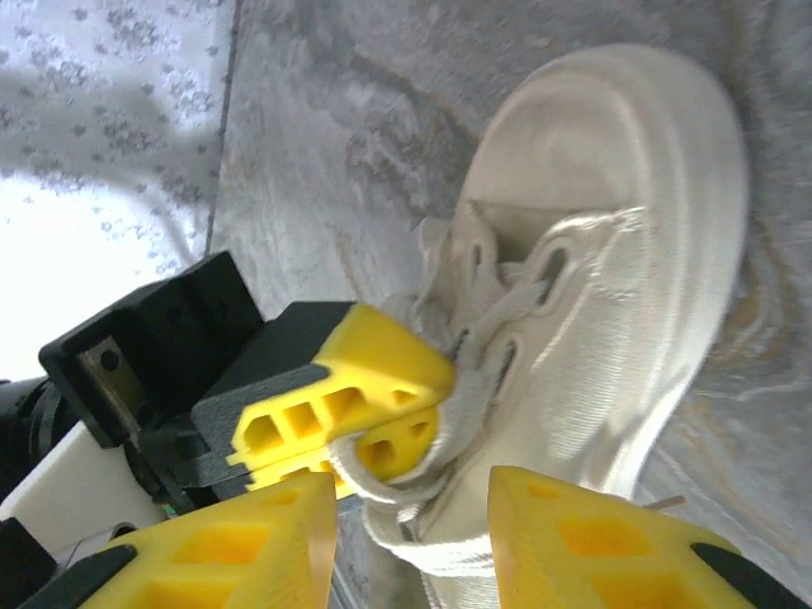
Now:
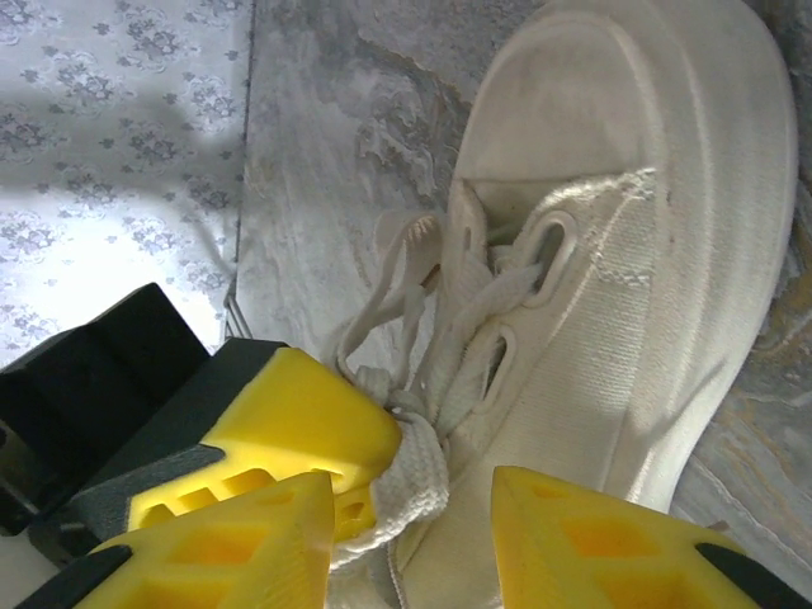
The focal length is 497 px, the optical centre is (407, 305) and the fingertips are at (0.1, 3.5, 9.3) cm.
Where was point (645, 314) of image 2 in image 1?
[630, 324]
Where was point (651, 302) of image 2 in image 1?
[636, 315]
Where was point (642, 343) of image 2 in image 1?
[627, 347]
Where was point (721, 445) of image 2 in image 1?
[679, 434]
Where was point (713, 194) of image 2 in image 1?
[686, 230]
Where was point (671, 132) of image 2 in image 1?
[657, 180]
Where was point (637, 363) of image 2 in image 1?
[622, 364]
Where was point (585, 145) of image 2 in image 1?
[587, 184]
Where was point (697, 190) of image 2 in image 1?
[674, 227]
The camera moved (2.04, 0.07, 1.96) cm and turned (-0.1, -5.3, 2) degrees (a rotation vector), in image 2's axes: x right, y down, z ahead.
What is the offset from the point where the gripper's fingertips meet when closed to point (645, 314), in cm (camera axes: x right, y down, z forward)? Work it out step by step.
Same point in image 1: (630, 324)
Lens distortion: small
With the camera's turn undone = (630, 324) rotated by (0.1, 5.3, -2) degrees = (688, 315)
Disparity in x = 688 - 645 = 43 px
Pixels from centre = 688 - 407 = 281 px
Depth = (focal length * move right - pixels from centre * move ahead) / disparity = (497 * 2.04 - 281 * 1.96) / 43 = (1013.88 - 550.76) / 43 = 463.12 / 43 = 10.8 cm
Right of the camera = (x - centre x) * depth / focal length = (645 - 407) * 10.8 / 497 = 5.2 cm
Down from the camera = (y - centre y) * depth / focal length = (314 - 305) * 10.8 / 497 = 0.2 cm
Offset = (right, down, depth) - fingertips = (5.2, 0.2, 10.8) - (0.1, 3.5, 9.3) = (5.1, -3.3, 1.5) cm
Between the fingers? no
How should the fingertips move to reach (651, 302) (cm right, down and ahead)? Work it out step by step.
Same point in image 1: (636, 315)
Lens distortion: small
With the camera's turn undone = (636, 315) rotated by (0.1, 5.3, -2) degrees = (695, 305)
Disparity in x = 695 - 651 = 44 px
Pixels from centre = 695 - 407 = 288 px
Depth = (focal length * move right - pixels from centre * move ahead) / disparity = (497 * 2.04 - 288 * 1.96) / 44 = (1013.88 - 564.48) / 44 = 449.4 / 44 = 10.2 cm
Right of the camera = (x - centre x) * depth / focal length = (651 - 407) * 10.2 / 497 = 5.0 cm
Down from the camera = (y - centre y) * depth / focal length = (302 - 305) * 10.2 / 497 = -0.1 cm
Offset = (right, down, depth) - fingertips = (5.0, -0.1, 10.2) - (0.1, 3.5, 9.3) = (4.9, -3.6, 0.9) cm
Between the fingers? no
